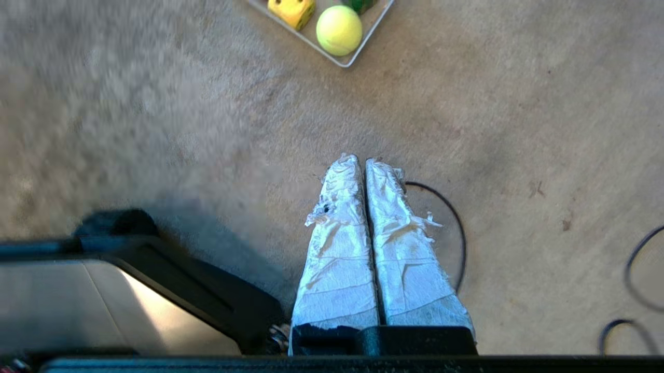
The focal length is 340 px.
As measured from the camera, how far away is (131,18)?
512 millimetres

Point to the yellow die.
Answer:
(291, 10)

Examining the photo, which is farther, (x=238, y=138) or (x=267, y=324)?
(x=238, y=138)

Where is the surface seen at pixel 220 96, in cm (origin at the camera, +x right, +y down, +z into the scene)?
(-18.0, -15.0, 53.3)

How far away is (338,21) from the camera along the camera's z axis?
45.3 cm

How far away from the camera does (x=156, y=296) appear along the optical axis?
0.327m

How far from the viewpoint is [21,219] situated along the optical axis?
57.3 centimetres

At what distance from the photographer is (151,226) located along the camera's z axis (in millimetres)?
550

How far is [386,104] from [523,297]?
0.428m

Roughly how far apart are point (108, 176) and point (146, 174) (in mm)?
64

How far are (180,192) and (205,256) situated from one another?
11.9 centimetres

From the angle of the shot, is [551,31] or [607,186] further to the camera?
[607,186]

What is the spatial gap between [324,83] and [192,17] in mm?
228

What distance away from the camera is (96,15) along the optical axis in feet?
1.679

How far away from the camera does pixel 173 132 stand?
0.544 metres

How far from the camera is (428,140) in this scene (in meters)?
0.544

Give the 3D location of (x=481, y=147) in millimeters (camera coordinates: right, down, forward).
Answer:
(245, -69, 547)
